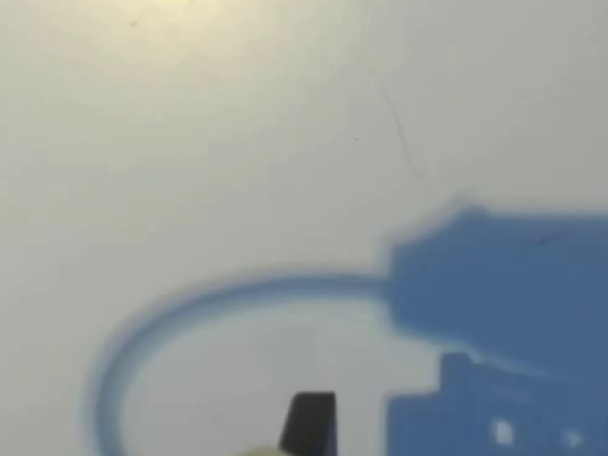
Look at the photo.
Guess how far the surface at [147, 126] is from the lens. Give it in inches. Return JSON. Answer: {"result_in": 10.8}
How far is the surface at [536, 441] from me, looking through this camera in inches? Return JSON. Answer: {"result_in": 11.0}
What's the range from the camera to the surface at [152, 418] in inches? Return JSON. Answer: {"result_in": 11.4}
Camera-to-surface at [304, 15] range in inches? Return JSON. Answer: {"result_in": 10.4}
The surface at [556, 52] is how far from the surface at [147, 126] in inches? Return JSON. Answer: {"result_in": 4.7}
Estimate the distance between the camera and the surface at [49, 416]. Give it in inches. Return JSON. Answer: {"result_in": 11.5}
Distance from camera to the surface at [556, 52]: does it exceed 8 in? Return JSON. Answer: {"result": true}
